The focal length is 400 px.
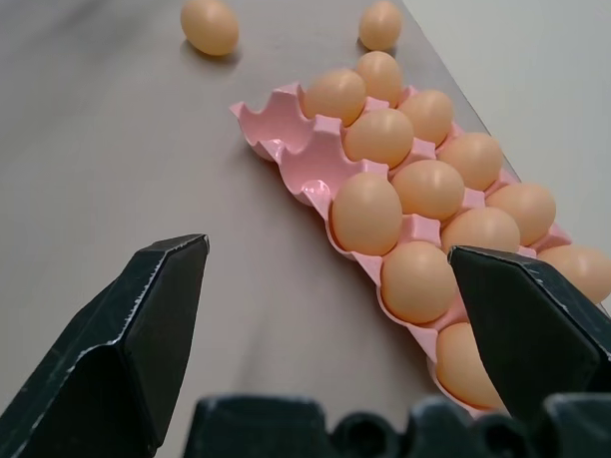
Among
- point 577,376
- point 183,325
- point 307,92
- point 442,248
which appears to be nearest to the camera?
point 577,376

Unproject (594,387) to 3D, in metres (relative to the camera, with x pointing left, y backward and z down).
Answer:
(-0.043, -0.059, 0.024)

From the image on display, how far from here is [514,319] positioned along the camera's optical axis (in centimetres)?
7.6

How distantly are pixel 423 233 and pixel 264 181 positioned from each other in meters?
0.109

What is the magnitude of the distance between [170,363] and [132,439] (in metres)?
0.014

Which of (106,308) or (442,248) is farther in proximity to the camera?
(442,248)

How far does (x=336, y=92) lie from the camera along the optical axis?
0.264m

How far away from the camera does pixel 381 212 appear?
0.213m

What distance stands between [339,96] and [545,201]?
0.487ft

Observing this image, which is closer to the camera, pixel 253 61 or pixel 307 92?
pixel 307 92

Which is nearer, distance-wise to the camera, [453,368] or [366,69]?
[453,368]

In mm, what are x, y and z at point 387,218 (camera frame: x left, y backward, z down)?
(-44, -214, -6)

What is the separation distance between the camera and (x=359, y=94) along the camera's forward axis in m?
0.274

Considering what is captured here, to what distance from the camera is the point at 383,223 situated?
0.213 meters

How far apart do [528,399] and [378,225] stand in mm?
144

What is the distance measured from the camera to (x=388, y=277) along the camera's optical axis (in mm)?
206

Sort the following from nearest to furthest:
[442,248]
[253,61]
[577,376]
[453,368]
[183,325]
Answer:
[577,376] < [183,325] < [453,368] < [442,248] < [253,61]

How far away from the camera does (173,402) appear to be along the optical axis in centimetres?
7.5

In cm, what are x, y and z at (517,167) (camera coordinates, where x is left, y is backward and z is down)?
(-18.6, -34.5, -5.4)

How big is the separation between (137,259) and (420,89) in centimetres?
35.5

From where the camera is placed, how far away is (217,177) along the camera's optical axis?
256 millimetres

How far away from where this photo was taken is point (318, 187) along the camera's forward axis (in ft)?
0.825

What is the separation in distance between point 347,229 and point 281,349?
7.3 centimetres
